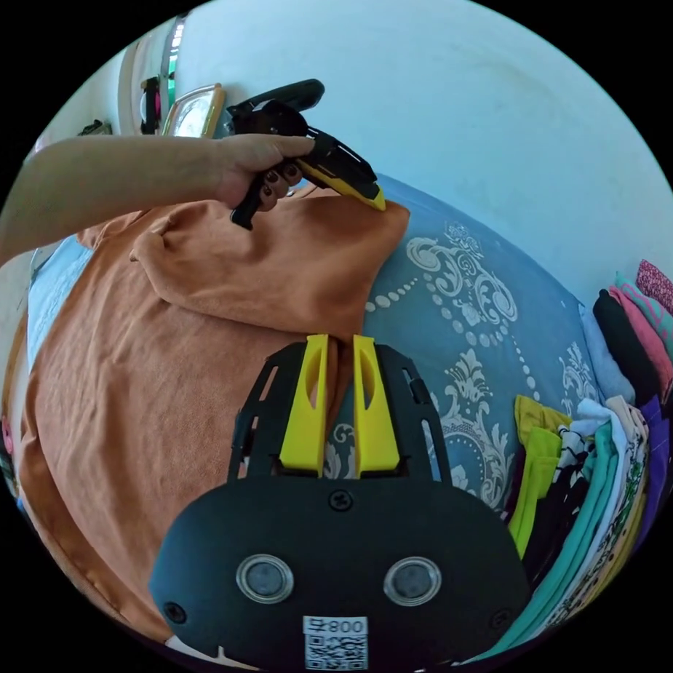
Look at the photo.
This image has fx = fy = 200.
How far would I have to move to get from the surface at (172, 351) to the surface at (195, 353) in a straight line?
About 37 millimetres.
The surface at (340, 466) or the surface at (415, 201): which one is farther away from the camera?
The surface at (415, 201).
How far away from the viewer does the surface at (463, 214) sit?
About 554 millimetres.
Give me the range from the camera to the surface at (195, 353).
About 220 millimetres.
